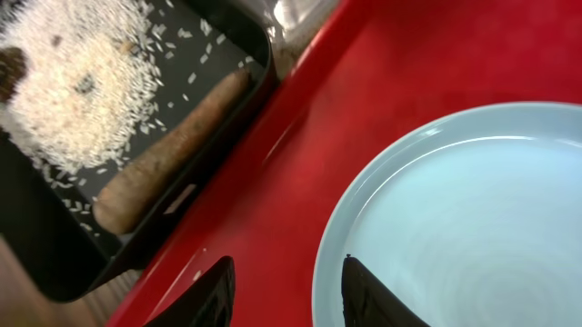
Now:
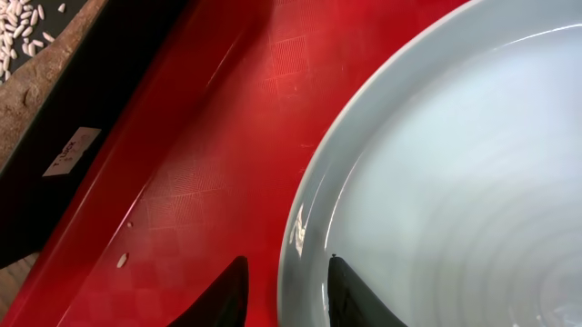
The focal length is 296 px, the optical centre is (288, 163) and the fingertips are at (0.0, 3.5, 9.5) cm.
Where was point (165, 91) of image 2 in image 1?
[240, 162]
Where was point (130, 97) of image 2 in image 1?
[218, 166]
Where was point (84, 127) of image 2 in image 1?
[191, 184]
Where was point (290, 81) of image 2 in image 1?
[319, 159]
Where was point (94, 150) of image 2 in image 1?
[191, 198]
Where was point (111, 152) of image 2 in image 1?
[202, 199]
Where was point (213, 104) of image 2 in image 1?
[269, 170]
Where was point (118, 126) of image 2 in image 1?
[210, 183]
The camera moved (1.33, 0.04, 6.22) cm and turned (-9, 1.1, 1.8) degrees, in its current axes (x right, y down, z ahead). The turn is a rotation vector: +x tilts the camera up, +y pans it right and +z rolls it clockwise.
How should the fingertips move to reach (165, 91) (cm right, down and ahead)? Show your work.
In image 1: (240, 162)
Lens distortion: small
Without the rotation = (240, 162) rotated by (9, -1.1, -1.8) degrees = (233, 117)
Parallax in x = 233 − 165 = 68 px
Pixels from centre = 233 − 288 = -55 px
Depth = (focal length × move right − pixels from centre × move ahead) ÷ parallax = (296 × 1.33 − (-55) × 6.22) ÷ 68 = (393.68 − (-342.1)) ÷ 68 = 735.78 ÷ 68 = 10.8 cm
Right of the camera = (x − centre x) × depth ÷ focal length = (165 − 288) × 10.8 ÷ 296 = -4.5 cm
Down from the camera = (y − centre y) × depth ÷ focal length = (91 − 163) × 10.8 ÷ 296 = -2.6 cm
From the fingertips = (right, down, depth) − fingertips = (-4.5, -2.6, 10.8) − (0.0, 3.5, 9.5) = (-4.5, -6.1, 1.3) cm
Would closing now pinch that exact spot? no
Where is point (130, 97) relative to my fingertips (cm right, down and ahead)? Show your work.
In image 1: (218, 166)
Lens distortion: small
Without the rotation = (218, 166) rotated by (9, -1.1, -1.8) degrees = (211, 121)
Parallax in x = 211 − 130 = 81 px
Pixels from centre = 211 − 288 = -77 px
Depth = (focal length × move right − pixels from centre × move ahead) ÷ parallax = (296 × 1.33 − (-77) × 6.22) ÷ 81 = (393.68 − (-478.94)) ÷ 81 = 872.62 ÷ 81 = 10.8 cm
Right of the camera = (x − centre x) × depth ÷ focal length = (130 − 288) × 10.8 ÷ 296 = -5.8 cm
Down from the camera = (y − centre y) × depth ÷ focal length = (97 − 163) × 10.8 ÷ 296 = -2.4 cm
From the fingertips = (right, down, depth) − fingertips = (-5.8, -2.4, 10.8) − (0.0, 3.5, 9.5) = (-5.8, -5.9, 1.3) cm
Would closing now pinch that exact spot? no
